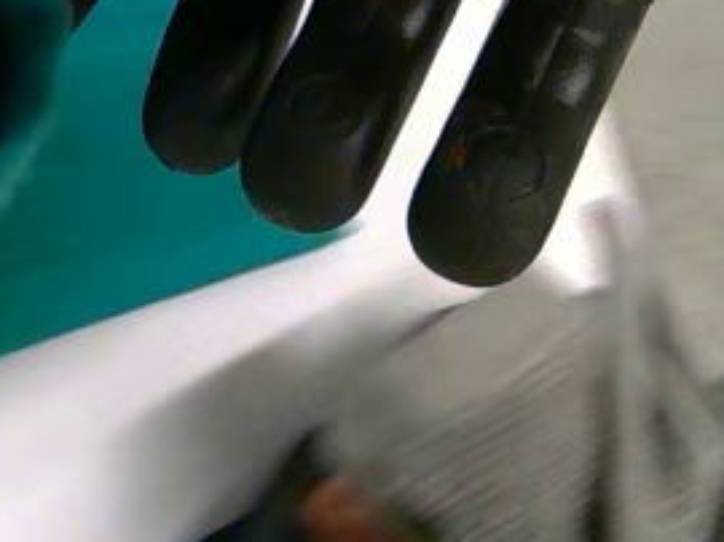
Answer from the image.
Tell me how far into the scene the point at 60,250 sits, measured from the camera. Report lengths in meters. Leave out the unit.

0.279

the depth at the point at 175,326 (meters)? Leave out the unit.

0.312

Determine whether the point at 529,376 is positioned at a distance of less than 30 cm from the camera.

Yes

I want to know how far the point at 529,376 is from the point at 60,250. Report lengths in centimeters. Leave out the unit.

13.2

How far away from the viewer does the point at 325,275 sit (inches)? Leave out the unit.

15.0

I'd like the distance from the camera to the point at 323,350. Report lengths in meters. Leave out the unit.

0.373

